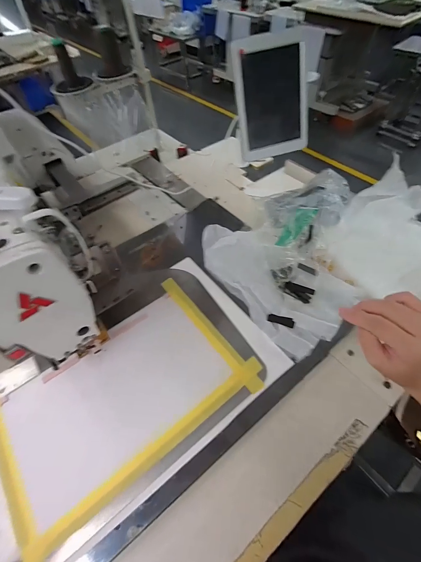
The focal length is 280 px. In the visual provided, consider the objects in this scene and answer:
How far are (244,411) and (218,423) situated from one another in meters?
0.04

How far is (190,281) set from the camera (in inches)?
22.57

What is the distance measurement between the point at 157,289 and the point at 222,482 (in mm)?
345

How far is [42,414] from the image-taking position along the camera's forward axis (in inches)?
18.47

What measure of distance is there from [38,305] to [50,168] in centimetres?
60.5

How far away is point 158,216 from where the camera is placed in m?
0.70

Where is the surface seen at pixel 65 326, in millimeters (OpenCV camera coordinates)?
(-179, 56, 342)

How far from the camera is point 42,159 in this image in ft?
2.39

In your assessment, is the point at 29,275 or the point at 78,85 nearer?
the point at 29,275

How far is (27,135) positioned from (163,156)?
0.41 m

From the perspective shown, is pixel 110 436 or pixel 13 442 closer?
pixel 13 442

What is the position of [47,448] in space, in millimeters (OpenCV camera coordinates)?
(-279, 287, 477)

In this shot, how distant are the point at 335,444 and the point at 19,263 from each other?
456 mm

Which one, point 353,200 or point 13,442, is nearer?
point 13,442

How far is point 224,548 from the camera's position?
0.33 m

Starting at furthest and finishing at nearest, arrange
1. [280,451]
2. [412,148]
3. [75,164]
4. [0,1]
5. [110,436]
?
[412,148] → [0,1] → [75,164] → [110,436] → [280,451]

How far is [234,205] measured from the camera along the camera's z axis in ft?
2.40

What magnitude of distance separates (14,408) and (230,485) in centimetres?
35.1

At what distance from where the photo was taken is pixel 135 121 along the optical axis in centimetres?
102.3

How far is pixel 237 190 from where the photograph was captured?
0.76 m

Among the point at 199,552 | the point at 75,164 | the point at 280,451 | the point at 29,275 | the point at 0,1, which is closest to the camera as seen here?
the point at 29,275

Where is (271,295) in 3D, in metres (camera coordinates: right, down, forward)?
(0.111, 0.026, 0.509)

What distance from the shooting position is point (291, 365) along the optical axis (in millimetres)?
446
